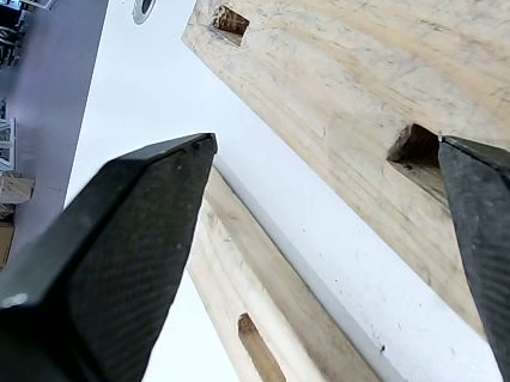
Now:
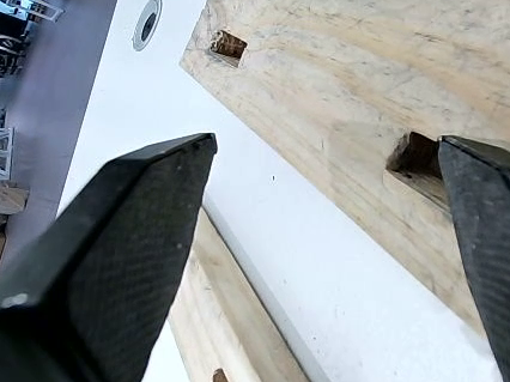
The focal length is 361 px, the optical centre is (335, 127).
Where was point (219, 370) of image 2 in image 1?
[244, 315]
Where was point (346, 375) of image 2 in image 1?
[369, 311]
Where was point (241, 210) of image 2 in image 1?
[256, 168]
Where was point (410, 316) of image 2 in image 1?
hidden
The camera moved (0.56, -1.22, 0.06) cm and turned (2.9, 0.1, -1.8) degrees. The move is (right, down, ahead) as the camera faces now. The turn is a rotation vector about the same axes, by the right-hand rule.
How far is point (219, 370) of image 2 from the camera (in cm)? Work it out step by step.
Match in image 1: (244, 315)
Lens distortion: small
With the camera's turn undone = (244, 315) rotated by (-2.9, -0.1, 1.8) degrees = (234, 336)
Parallax in y = 336 − 370 = -34 px
Pixels from centre = 336 − 127 = 209 px
Depth = (focal length × move down − pixels from centre × move ahead) ÷ parallax = (361 × (-1.22) − 209 × 0.06) ÷ (-34) = (-440.42 − 12.54) ÷ (-34) = -452.96 ÷ (-34) = 13.3 cm
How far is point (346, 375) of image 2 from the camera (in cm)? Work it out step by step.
Match in image 1: (369, 311)
Lens distortion: small
With the camera's turn undone = (369, 311) rotated by (-2.9, -0.1, 1.8) degrees = (363, 336)
Parallax in y = 336 − 375 = -39 px
Pixels from centre = 336 − 127 = 209 px
Depth = (focal length × move down − pixels from centre × move ahead) ÷ parallax = (361 × (-1.22) − 209 × 0.06) ÷ (-39) = (-440.42 − 12.54) ÷ (-39) = -452.96 ÷ (-39) = 11.6 cm
